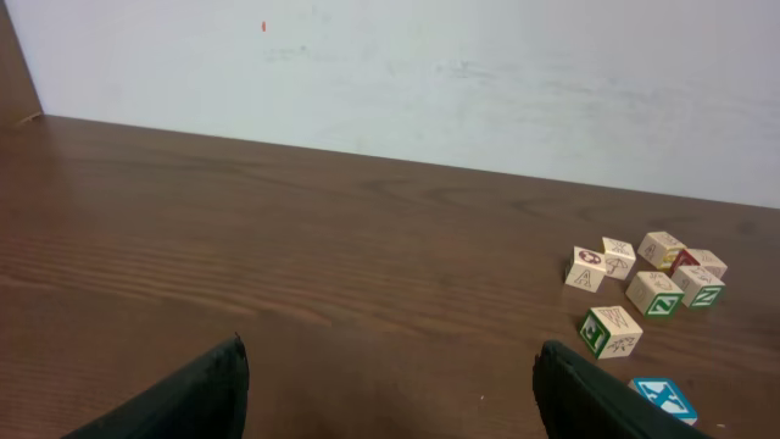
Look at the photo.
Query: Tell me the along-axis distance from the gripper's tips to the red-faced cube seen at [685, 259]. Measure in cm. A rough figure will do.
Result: approximately 29 cm
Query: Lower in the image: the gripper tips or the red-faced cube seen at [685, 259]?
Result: the gripper tips
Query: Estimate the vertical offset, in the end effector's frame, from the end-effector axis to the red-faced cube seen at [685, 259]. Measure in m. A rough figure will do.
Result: down: 0.15 m
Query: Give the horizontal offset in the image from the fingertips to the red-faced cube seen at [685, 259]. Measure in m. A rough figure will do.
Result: right: 0.31 m
